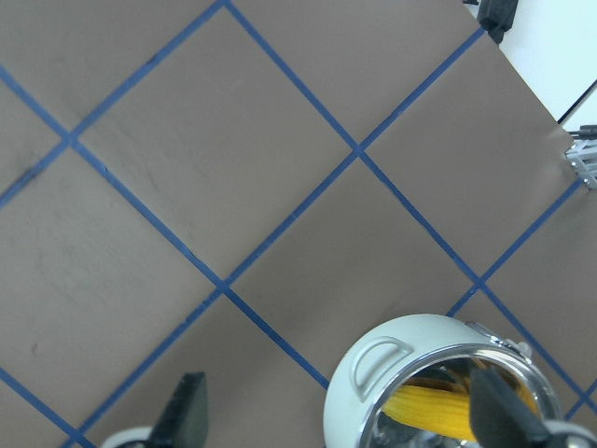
Which one is closer up, point (280, 179) or point (525, 14)? -> Looking at point (280, 179) and point (525, 14), what sits nearer the lens is point (280, 179).
So how far away from us is point (491, 189) in this picture? -> By my estimate, point (491, 189) is 58.0 centimeters from the camera.
In this picture, how far from the camera is point (387, 225)? -> In camera coordinates, point (387, 225) has a depth of 55.7 centimeters.
At what distance from the camera does point (125, 42) appear? -> In this image, the depth of point (125, 42) is roughly 49.3 centimeters.
distance camera point (159, 273) -> The range from the camera to point (159, 273) is 50.8 centimeters.
Is point (197, 99) nearer than 70 centimeters to the camera or not? -> yep
